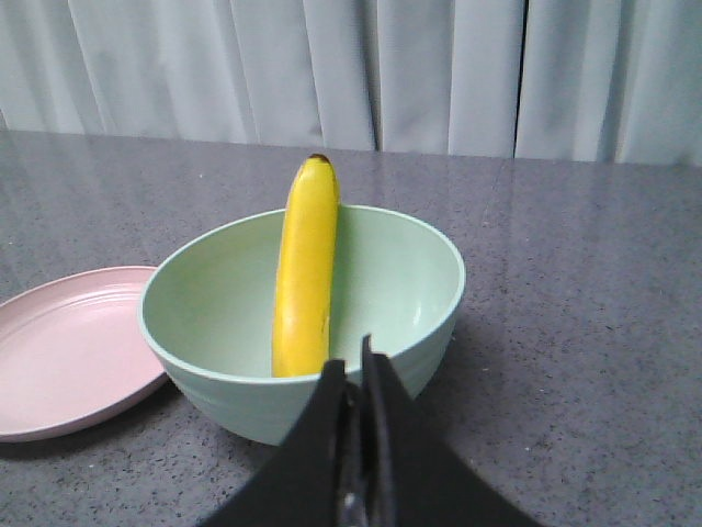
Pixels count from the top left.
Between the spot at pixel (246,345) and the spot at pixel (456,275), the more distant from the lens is the spot at pixel (246,345).
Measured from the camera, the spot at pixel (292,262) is 37.7 centimetres away.
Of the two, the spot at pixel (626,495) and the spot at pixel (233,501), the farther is the spot at pixel (626,495).
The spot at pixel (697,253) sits 50.3 centimetres from the camera.
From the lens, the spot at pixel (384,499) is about 6.7 centimetres away.
